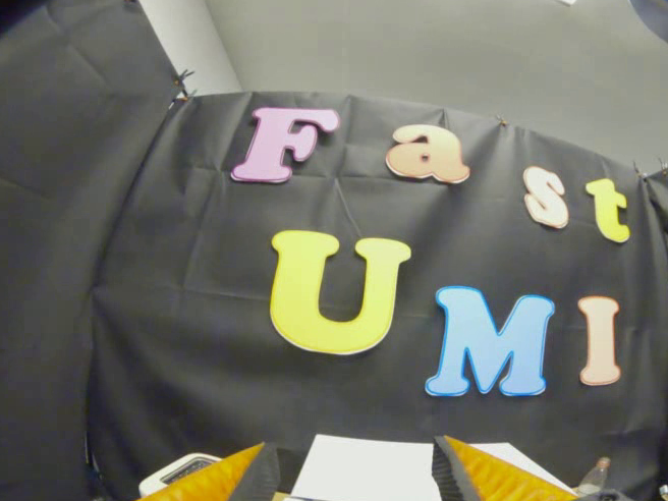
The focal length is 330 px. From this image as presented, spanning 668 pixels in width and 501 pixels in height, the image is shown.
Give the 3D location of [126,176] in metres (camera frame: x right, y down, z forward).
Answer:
(-0.651, -0.292, 0.861)

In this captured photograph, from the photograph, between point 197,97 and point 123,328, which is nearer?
point 123,328

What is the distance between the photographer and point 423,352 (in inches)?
29.22

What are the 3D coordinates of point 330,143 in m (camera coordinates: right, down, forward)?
(-0.014, -0.387, 0.980)

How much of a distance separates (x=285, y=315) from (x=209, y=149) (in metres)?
0.66

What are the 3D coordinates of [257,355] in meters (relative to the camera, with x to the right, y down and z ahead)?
(-0.188, 0.282, 0.728)

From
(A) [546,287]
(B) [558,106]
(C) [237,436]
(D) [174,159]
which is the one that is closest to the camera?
(C) [237,436]

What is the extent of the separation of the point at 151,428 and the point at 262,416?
33.6cm

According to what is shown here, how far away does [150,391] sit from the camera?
26.80 inches

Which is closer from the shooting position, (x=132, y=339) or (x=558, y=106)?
(x=132, y=339)

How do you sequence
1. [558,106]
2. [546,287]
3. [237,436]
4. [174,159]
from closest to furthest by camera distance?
1. [237,436]
2. [546,287]
3. [174,159]
4. [558,106]

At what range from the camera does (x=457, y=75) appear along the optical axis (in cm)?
198.6

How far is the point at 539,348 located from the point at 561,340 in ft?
0.29

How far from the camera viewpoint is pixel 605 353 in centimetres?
70.0

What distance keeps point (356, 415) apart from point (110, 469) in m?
0.80

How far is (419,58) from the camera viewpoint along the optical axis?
6.502 ft

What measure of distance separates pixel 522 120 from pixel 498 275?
6.741 ft

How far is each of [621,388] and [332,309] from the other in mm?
988

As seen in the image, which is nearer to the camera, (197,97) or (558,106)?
(197,97)

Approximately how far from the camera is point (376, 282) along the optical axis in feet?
2.63

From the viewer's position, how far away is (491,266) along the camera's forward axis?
82.1 centimetres

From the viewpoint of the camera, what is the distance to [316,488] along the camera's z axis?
331 mm

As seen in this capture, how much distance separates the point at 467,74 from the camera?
194.7 cm
